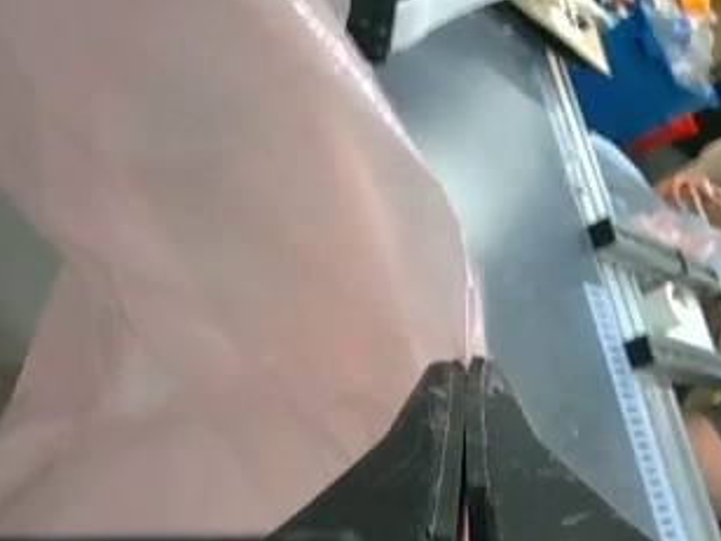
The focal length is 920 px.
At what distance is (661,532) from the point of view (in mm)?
722

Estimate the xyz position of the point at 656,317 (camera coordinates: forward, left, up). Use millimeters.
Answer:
(900, -300, -47)

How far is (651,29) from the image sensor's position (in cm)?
277.8

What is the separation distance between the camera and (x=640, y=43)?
9.230 feet

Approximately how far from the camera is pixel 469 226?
0.71 metres

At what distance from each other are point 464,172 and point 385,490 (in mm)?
673

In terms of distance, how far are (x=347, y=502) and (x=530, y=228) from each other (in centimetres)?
71.9

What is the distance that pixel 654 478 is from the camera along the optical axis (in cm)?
75.5

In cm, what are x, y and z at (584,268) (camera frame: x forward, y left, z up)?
(83.9, -21.0, 0.2)

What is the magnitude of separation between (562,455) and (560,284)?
174 mm

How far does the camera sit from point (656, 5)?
2851mm

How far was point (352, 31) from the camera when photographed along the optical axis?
0.44 meters

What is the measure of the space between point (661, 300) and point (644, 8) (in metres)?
2.18

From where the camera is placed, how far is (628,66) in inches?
112.43

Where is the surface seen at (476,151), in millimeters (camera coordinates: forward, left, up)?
(781, -101, 103)

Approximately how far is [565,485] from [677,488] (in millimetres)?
753

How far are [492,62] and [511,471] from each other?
835 millimetres

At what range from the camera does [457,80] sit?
814 millimetres
